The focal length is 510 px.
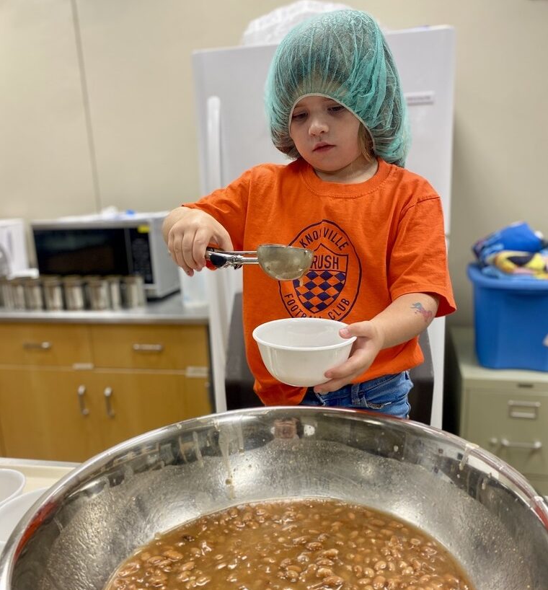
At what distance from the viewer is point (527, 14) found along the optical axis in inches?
82.8

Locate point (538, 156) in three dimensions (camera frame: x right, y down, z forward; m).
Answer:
(1.16, -0.61, 2.21)

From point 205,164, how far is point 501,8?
4.77 ft

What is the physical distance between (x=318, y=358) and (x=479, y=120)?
1953 mm

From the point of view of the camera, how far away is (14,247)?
2.64m

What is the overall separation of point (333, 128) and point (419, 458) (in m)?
0.54

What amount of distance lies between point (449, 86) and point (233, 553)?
1.44 metres

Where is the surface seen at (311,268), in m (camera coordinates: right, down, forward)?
(0.07, -0.05, 0.93)

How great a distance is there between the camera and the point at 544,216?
2.26 metres

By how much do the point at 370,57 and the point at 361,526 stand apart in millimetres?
732

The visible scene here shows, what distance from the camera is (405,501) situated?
768 mm

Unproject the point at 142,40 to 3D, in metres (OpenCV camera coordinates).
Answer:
(-0.64, -1.24, 2.46)

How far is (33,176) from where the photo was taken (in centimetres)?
276

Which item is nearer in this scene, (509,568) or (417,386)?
(509,568)

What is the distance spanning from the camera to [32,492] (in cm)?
74

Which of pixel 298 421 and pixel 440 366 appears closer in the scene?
pixel 298 421

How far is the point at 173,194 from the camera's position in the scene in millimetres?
2616

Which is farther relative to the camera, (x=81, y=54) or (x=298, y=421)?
(x=81, y=54)

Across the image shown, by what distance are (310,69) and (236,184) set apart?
27 centimetres

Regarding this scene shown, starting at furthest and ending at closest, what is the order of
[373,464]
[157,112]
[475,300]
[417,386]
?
1. [157,112]
2. [475,300]
3. [417,386]
4. [373,464]

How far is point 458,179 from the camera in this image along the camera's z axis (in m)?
2.28

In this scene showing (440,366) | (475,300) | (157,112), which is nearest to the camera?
(440,366)

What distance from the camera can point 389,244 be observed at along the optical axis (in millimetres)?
909
